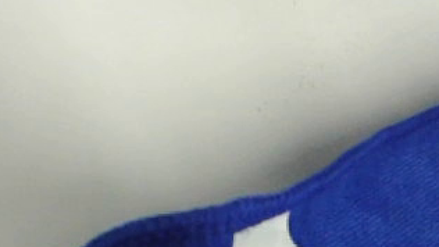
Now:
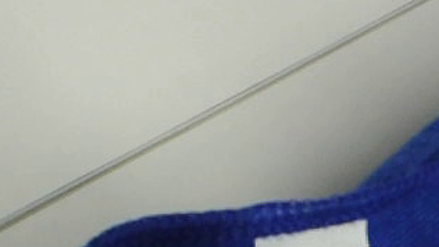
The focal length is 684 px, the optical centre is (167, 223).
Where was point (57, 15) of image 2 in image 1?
out of view
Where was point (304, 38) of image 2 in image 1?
out of view
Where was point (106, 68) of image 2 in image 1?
out of view
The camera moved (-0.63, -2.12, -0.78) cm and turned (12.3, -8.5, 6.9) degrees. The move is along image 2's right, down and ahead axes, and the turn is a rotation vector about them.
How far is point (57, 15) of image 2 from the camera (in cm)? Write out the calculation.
Same point in image 1: out of view, so can't triangulate
Estimated depth ≈ 27.8 cm
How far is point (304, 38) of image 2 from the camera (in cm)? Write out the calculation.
Same point in image 1: out of view, so can't triangulate
Estimated depth ≈ 28.6 cm
